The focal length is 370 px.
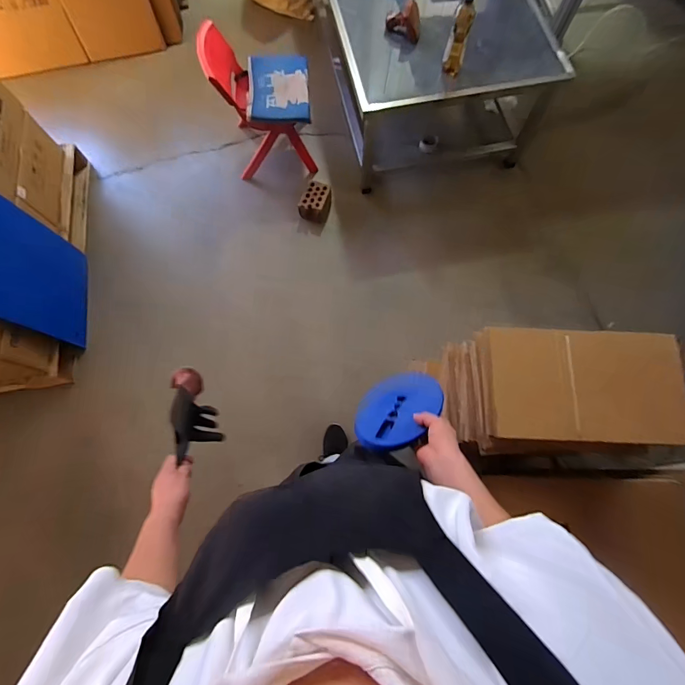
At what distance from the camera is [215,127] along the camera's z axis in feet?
5.972

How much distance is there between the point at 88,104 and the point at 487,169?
1864 millimetres

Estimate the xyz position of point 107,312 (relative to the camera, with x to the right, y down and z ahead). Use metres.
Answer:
(-1.119, -0.143, 1.741)

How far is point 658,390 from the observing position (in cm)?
85.7

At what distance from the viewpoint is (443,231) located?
1.816 m

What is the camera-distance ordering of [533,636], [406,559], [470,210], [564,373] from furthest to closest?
[470,210] → [564,373] → [406,559] → [533,636]

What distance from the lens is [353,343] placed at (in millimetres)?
2004

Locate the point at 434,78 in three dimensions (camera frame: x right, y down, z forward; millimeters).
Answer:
(347, -997, 1383)

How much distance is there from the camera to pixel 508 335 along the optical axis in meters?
0.828

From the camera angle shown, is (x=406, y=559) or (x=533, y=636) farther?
(x=406, y=559)

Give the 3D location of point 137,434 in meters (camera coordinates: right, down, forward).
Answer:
(-1.067, 0.480, 1.911)

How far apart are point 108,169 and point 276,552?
83.48 inches

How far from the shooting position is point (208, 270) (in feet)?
6.086

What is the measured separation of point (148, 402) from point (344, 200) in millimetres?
1474

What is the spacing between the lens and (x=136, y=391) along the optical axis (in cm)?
189.1

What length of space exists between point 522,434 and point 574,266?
3.205 ft

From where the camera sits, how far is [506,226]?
5.454ft

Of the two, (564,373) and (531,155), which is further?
(531,155)

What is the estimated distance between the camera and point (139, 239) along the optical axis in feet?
5.886

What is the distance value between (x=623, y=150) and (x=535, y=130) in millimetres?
405

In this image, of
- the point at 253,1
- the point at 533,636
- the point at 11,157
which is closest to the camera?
the point at 533,636

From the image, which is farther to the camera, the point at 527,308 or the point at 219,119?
the point at 219,119

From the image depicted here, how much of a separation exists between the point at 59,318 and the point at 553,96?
213.4 centimetres
